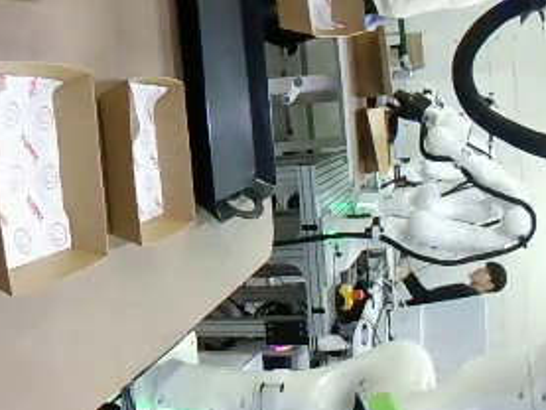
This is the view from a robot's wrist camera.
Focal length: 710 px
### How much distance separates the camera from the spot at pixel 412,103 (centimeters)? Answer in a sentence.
From where the picture was taken, the spot at pixel 412,103 is about 281.1 cm away.

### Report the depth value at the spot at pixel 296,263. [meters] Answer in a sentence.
The spot at pixel 296,263 is at a depth of 2.570 m.

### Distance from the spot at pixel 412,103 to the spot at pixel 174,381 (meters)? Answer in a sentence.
The estimated distance from the spot at pixel 412,103 to the spot at pixel 174,381 is 2.009 m.

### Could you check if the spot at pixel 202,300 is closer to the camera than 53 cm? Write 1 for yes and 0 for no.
0

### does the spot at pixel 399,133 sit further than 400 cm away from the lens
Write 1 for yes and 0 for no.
0

